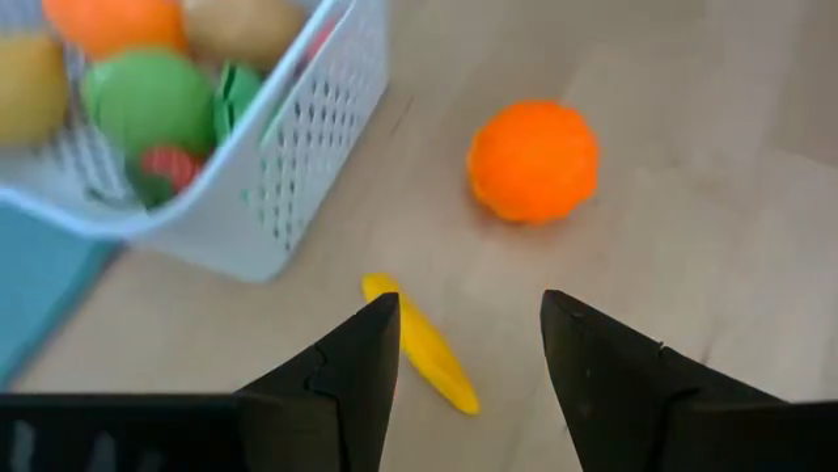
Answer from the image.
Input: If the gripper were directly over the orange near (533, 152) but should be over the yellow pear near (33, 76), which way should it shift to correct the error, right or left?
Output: Left
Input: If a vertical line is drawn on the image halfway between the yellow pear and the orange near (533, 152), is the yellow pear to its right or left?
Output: Left
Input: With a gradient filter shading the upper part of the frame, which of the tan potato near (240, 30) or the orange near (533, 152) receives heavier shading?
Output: The tan potato
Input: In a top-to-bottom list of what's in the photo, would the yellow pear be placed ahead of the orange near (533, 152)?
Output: Yes
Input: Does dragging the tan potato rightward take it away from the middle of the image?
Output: No
